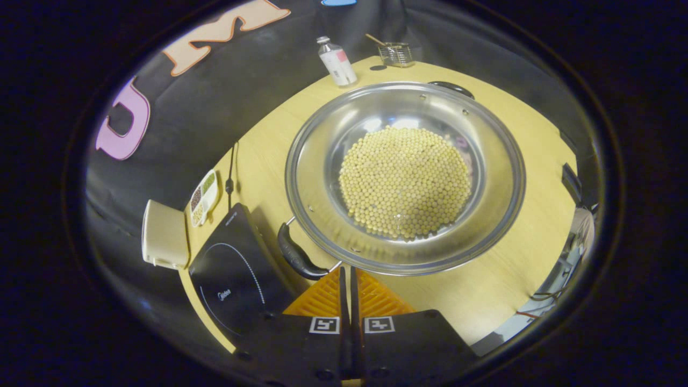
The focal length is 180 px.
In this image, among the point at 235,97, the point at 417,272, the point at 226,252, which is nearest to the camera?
the point at 417,272

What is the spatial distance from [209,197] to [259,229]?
0.725 ft

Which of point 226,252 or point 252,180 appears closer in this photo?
point 226,252

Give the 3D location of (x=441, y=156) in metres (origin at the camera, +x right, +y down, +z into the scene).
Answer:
(0.131, -0.064, 0.202)

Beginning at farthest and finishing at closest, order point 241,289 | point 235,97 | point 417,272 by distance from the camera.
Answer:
point 235,97, point 241,289, point 417,272

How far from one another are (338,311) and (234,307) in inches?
8.51

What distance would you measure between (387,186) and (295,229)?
0.500 ft

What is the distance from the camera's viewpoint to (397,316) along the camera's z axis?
6.4 centimetres

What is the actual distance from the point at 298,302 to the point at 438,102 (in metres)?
0.296

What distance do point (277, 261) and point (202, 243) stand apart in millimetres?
279

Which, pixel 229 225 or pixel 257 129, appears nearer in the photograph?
pixel 229 225

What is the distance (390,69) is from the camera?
355mm

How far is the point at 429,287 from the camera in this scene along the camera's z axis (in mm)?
162

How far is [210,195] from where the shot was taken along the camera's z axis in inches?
13.63

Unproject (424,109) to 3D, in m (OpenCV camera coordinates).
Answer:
(0.116, -0.146, 0.203)

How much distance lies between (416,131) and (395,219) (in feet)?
0.487

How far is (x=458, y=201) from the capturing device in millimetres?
178

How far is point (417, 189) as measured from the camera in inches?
7.90

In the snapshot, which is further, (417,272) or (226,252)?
(226,252)

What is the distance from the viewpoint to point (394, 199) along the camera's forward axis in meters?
0.206

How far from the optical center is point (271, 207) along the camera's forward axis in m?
0.287

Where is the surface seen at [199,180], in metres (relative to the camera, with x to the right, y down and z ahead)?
(-0.474, -0.064, 0.410)

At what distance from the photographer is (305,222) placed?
0.568ft
